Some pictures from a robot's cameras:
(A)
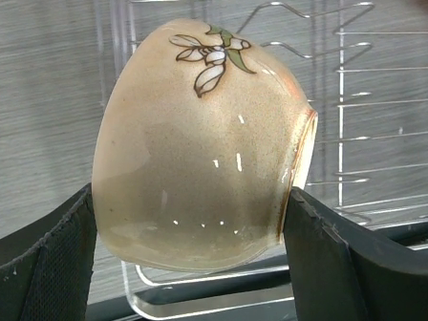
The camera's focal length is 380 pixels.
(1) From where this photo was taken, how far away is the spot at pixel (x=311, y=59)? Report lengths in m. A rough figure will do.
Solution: 0.34 m
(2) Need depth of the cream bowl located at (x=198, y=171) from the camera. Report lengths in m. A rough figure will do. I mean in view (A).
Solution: 0.12 m
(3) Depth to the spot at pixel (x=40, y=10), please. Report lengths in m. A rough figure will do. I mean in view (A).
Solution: 0.28 m
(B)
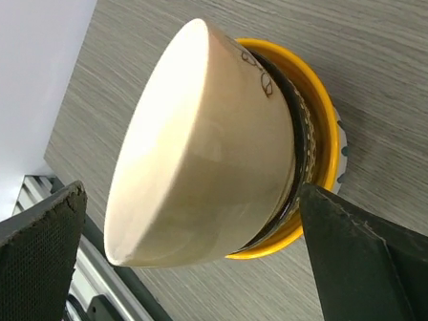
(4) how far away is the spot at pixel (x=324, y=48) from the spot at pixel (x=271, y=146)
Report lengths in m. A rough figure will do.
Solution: 0.14 m
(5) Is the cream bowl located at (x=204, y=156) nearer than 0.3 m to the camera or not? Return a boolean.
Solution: True
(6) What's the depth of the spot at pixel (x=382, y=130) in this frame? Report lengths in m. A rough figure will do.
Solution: 0.23 m
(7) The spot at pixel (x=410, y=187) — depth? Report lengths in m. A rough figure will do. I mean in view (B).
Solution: 0.22 m
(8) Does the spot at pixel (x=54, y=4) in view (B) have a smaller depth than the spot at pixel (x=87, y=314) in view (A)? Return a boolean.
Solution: False
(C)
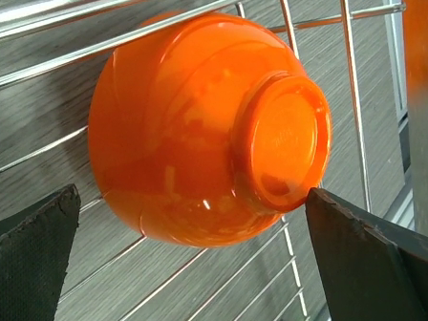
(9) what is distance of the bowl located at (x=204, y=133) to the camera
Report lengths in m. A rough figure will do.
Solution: 0.12 m
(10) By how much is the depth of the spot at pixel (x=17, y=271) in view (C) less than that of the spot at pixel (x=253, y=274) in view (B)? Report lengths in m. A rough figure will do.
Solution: 0.19 m
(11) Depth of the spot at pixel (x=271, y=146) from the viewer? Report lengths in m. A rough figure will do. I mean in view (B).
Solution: 0.15 m
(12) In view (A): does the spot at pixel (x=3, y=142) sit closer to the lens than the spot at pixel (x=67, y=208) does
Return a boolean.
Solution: False
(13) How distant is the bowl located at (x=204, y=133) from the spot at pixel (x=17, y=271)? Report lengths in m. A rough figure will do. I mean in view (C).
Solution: 0.07 m
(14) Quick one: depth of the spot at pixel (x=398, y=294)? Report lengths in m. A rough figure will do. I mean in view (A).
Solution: 0.07 m
